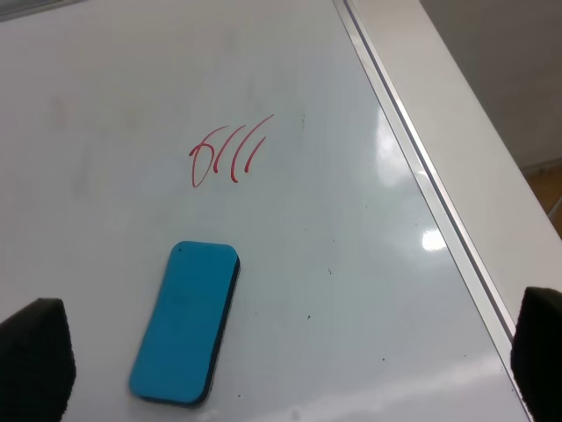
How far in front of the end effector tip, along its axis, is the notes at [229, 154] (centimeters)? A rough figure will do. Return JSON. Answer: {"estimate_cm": 37}
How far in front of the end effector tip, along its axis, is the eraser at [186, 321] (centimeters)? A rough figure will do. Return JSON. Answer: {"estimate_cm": 22}
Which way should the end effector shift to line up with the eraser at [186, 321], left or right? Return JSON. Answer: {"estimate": "left"}
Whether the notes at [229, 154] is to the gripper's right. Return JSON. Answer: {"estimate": false}
